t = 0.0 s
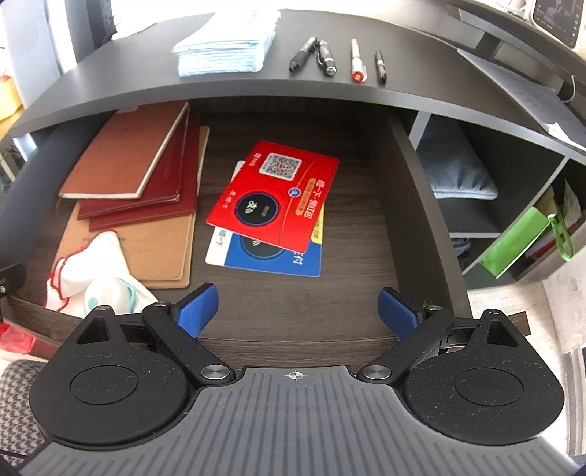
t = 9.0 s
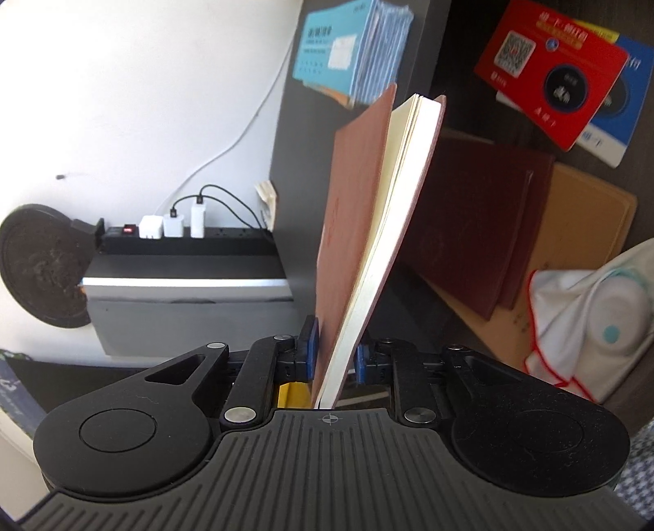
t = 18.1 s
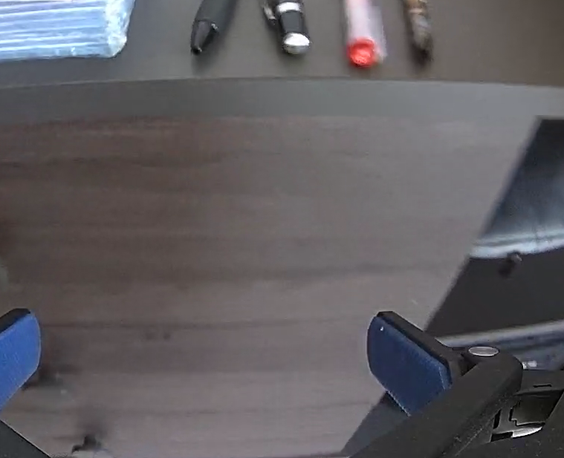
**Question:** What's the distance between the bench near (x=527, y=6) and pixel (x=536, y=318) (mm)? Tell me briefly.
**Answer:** 301 mm

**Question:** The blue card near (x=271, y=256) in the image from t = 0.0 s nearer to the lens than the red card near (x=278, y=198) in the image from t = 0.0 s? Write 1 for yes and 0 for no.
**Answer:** 1

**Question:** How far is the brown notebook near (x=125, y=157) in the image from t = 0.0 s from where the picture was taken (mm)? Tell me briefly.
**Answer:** Close to 308 mm.

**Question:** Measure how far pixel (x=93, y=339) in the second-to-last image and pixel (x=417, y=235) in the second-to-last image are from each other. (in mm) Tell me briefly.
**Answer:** ~914 mm

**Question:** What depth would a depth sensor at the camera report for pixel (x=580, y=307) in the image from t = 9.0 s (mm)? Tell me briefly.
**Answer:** Close to 172 mm.

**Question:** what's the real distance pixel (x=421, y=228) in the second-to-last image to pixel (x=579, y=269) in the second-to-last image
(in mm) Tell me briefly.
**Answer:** I'd say 195 mm.

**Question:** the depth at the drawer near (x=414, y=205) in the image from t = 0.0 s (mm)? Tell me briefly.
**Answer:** That's 225 mm.

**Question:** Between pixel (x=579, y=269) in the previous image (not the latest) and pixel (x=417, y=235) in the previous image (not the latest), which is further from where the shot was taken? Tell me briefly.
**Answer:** I'd go with pixel (x=417, y=235) in the previous image (not the latest).

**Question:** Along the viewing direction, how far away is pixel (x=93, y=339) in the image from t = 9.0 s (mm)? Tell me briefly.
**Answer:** Its depth is about 680 mm.

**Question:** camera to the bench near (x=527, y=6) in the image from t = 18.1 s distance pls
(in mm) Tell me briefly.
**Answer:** It's roughly 259 mm from the lens.

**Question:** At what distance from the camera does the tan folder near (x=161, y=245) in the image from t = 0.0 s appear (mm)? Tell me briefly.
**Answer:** Somewhere near 268 mm.

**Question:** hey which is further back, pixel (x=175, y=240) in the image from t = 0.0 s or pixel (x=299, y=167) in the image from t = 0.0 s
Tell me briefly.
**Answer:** pixel (x=299, y=167) in the image from t = 0.0 s

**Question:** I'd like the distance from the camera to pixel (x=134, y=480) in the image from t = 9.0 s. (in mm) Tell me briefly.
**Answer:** 34 mm or so.

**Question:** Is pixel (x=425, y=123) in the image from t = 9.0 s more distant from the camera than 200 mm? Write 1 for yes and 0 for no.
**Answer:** 0

